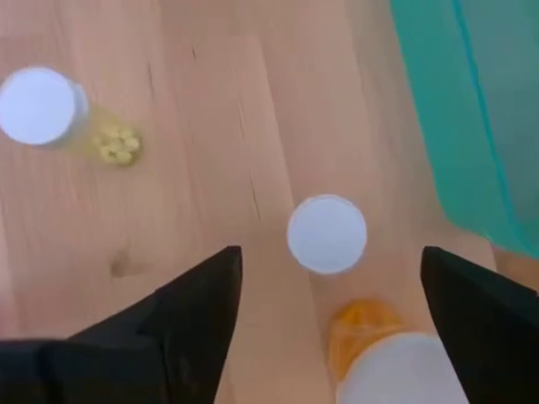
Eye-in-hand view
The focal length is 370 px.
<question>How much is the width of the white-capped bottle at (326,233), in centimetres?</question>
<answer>It measures about 2.5 centimetres.</answer>
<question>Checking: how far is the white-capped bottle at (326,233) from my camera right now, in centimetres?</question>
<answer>About 11.7 centimetres from the camera.</answer>
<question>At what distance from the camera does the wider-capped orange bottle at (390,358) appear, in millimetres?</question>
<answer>I'd estimate 108 millimetres.</answer>
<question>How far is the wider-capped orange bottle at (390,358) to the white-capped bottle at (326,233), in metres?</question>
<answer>About 0.042 metres, straight-line.</answer>
